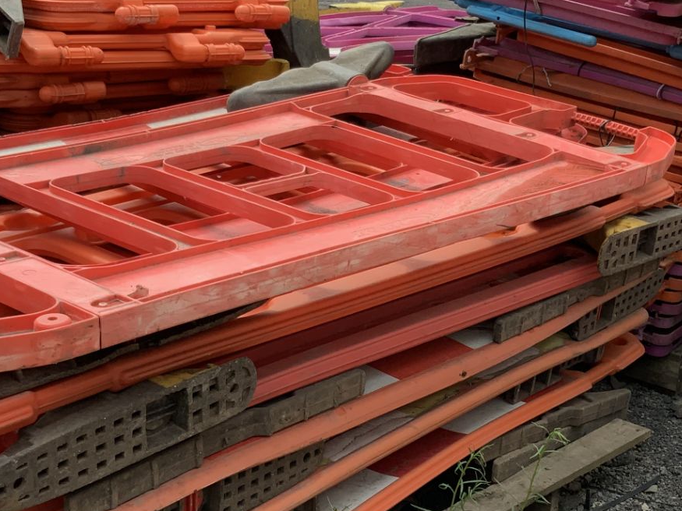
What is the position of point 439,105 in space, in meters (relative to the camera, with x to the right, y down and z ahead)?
(0.37, -0.56, 4.16)

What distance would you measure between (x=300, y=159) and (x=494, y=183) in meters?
0.63

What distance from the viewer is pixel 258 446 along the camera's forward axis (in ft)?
9.24

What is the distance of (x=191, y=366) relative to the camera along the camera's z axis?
2648 millimetres

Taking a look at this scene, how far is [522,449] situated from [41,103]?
260 cm

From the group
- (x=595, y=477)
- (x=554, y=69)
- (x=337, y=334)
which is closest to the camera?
(x=337, y=334)

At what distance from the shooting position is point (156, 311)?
2.41 meters

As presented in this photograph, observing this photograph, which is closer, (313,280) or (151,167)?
(313,280)

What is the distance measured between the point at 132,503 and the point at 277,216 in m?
0.90

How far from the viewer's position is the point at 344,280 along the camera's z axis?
2.98m

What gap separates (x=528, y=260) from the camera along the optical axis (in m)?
3.88

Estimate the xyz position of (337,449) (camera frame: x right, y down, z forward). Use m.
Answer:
(-0.01, 0.55, 3.19)

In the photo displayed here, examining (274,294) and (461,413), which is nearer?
(274,294)

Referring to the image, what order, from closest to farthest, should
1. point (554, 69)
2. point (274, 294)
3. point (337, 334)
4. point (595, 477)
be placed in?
point (274, 294), point (337, 334), point (595, 477), point (554, 69)

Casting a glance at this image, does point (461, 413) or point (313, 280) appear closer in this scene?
point (313, 280)

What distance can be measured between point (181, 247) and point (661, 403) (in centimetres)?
277

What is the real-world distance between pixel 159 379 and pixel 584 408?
2.04 metres

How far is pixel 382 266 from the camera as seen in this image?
307 cm

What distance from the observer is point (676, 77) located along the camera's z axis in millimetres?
4506

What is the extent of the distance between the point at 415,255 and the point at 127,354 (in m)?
0.88

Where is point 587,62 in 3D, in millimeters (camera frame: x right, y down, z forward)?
(1076, -841, 4837)

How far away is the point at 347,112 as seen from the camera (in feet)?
13.8

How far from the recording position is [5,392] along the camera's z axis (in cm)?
232
